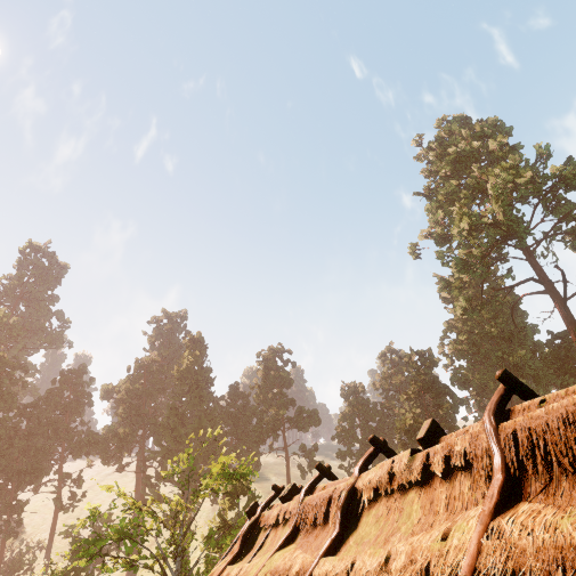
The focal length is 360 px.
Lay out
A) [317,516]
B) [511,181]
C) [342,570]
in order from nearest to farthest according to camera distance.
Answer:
[342,570], [317,516], [511,181]

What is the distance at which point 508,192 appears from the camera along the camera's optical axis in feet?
123

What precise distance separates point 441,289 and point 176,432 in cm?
3865

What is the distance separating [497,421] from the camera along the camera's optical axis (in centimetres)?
327

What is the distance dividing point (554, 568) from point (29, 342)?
87.9 metres

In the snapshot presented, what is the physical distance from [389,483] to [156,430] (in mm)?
52096

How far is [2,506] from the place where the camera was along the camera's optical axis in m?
40.5

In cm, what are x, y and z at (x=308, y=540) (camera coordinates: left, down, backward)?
(-29, 357, -508)

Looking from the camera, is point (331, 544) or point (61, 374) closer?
point (331, 544)

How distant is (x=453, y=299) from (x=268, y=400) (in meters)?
30.0

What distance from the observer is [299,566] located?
4263mm

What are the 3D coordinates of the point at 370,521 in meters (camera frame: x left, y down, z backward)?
(-0.94, 2.67, -4.09)

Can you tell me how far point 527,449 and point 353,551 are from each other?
2.22 m

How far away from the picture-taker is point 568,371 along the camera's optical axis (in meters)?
38.4

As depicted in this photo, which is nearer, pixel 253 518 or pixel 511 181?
pixel 253 518

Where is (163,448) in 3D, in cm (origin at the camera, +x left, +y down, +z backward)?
(1670, 2176, -4911)

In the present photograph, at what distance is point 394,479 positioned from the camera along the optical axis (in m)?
4.11

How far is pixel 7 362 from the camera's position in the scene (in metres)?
48.6

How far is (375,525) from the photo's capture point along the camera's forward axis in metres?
3.95

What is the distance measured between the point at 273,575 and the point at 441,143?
5094cm

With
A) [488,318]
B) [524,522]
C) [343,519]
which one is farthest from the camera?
[488,318]

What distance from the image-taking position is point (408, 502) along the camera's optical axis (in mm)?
3732

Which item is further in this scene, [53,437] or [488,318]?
[53,437]
